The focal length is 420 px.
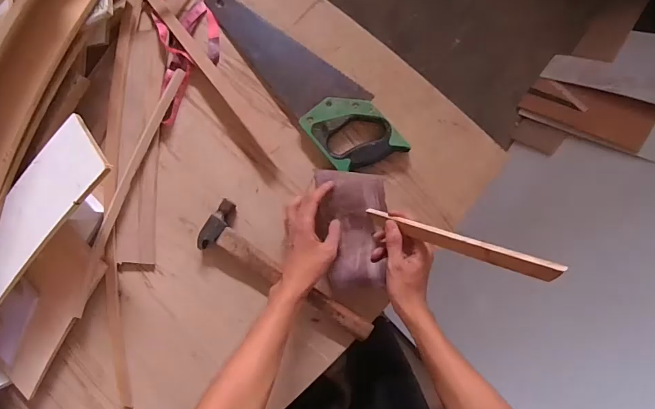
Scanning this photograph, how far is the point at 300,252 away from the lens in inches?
22.76

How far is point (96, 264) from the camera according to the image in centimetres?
65.0

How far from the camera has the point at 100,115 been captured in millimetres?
671

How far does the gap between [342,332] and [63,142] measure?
53.1 centimetres

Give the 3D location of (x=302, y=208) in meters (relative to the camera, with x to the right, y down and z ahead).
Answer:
(-0.037, 0.006, 0.617)

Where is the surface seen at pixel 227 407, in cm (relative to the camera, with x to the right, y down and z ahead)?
(-10.9, 22.1, 41.0)

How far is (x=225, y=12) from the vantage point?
2.244 ft

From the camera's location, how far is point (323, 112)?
2.163ft

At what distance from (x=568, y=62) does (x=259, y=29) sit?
48.06 inches

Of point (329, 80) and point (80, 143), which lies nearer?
point (80, 143)

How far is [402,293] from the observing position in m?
0.554

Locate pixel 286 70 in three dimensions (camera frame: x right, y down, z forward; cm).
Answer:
(-7.0, -22.0, 67.2)

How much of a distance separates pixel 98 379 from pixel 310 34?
0.742 m

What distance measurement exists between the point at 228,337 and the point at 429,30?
135.7 centimetres

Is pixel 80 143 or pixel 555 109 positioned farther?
pixel 555 109

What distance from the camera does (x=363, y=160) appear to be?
0.653 metres

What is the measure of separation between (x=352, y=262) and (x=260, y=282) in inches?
6.00

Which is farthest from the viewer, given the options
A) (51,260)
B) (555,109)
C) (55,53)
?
(555,109)

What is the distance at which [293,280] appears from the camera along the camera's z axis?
558mm

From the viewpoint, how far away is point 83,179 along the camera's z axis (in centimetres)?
54.9

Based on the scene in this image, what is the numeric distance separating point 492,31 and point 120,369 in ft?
5.326

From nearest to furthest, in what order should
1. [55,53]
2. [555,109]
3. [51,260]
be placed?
[55,53] → [51,260] → [555,109]
